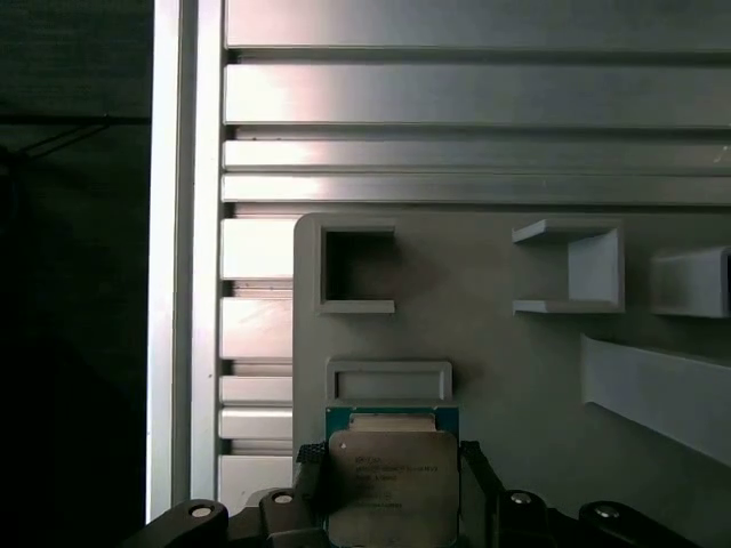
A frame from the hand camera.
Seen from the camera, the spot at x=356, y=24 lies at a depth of 232 millimeters.
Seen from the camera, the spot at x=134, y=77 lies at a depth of 1104 millimeters.
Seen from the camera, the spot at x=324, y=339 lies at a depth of 221 millimeters.
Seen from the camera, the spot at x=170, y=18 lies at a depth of 232 millimeters.
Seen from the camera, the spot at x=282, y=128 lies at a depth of 234 millimeters.
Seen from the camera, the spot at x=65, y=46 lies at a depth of 1111 millimeters.
